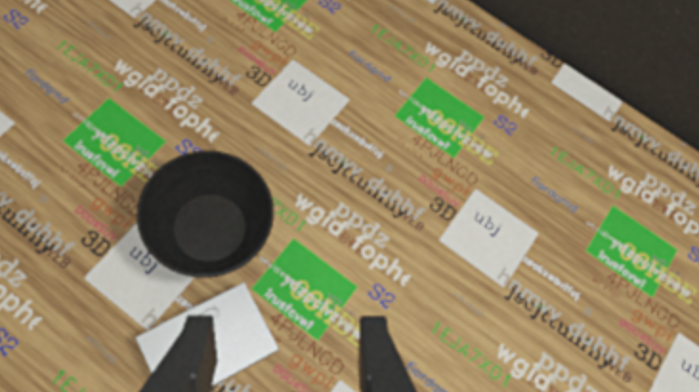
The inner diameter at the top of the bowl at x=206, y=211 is 0.115 m.
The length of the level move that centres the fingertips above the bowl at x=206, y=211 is 0.168 m.
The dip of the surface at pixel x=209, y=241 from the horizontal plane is 0°.
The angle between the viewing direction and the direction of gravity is 24°.
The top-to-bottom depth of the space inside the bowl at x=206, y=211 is 0.044 m.
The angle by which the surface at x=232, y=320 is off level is 0°.
